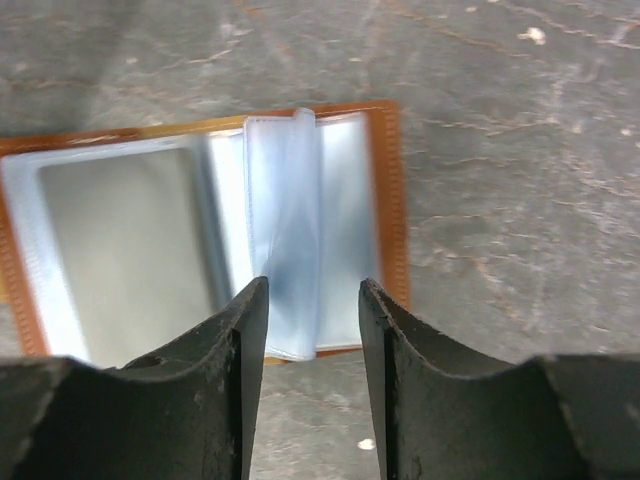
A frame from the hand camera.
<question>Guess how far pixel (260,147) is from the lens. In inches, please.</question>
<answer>6.2</answer>
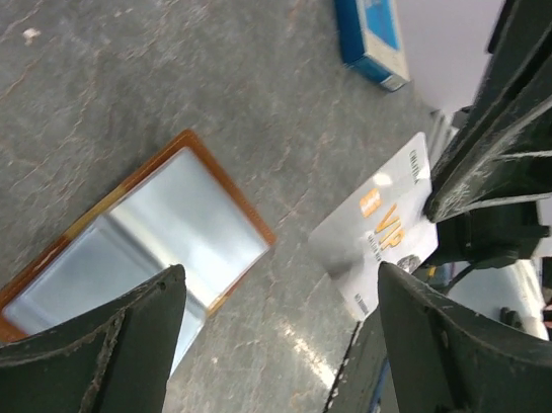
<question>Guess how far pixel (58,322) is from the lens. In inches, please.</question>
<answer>7.9</answer>
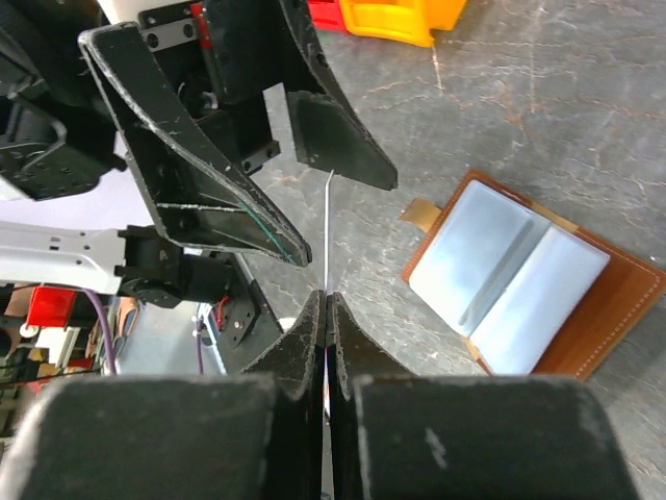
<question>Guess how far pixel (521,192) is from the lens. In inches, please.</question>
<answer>11.0</answer>
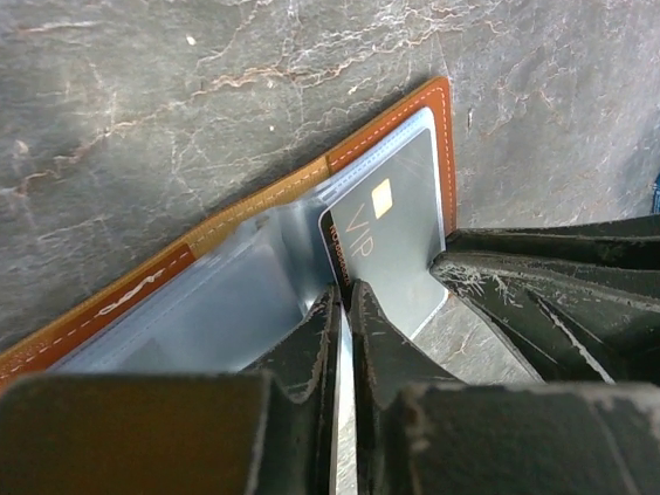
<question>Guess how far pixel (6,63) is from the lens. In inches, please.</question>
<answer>3.2</answer>
